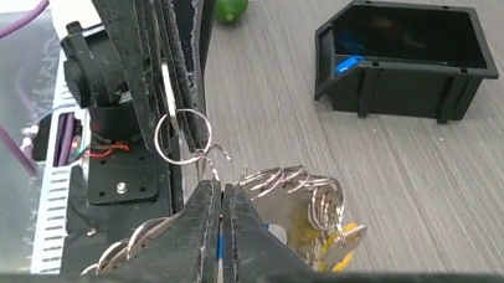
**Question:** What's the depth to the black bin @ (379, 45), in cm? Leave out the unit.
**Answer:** 60.1

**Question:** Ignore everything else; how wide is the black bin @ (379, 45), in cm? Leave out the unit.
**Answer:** 13.0

